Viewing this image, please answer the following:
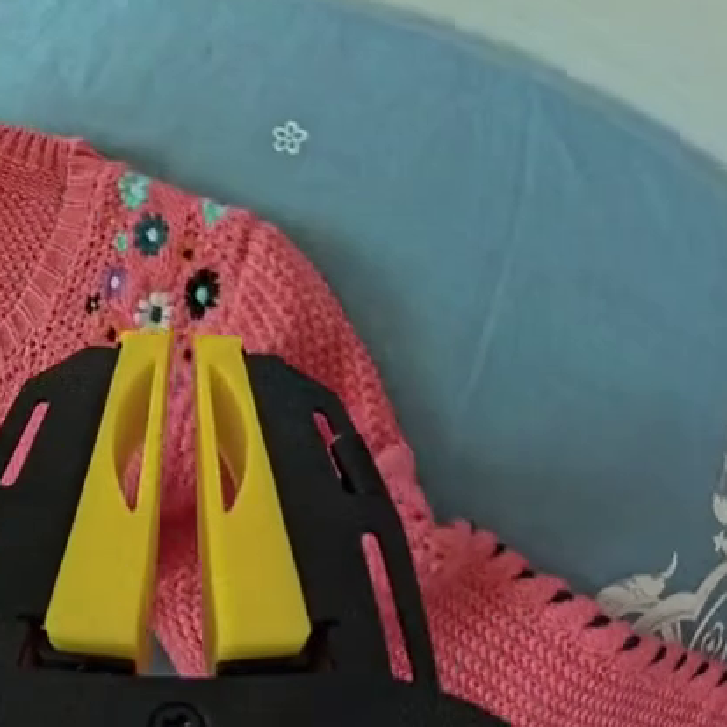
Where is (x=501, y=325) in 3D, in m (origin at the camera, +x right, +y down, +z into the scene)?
(0.069, -0.018, 0.248)

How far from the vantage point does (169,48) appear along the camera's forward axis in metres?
0.267

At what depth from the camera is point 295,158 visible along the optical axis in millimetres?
255

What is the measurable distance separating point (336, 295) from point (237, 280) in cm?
5.1

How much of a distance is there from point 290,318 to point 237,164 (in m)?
0.104

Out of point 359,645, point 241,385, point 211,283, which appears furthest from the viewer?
point 211,283

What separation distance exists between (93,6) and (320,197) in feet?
0.828

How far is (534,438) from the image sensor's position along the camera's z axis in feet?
0.793

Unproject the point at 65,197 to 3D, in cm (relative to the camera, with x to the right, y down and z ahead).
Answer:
(-16.2, -9.6, 22.9)

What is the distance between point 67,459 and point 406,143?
246mm

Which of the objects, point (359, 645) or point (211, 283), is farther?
point (211, 283)

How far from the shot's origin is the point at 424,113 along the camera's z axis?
265 millimetres

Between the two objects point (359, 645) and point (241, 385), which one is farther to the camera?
point (241, 385)

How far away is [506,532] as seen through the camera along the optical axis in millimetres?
234

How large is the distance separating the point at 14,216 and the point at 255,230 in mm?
161

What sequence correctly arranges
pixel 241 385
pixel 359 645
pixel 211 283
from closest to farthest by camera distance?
1. pixel 359 645
2. pixel 241 385
3. pixel 211 283

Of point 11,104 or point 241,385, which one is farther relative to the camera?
point 11,104

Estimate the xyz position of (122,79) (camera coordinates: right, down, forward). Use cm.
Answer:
(-14.5, -18.9, 26.1)

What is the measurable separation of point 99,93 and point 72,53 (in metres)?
0.056

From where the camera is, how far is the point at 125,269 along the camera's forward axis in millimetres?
223

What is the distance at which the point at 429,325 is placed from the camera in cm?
24.5

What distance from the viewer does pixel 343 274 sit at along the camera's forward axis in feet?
0.807

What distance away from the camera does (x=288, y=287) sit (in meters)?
0.217
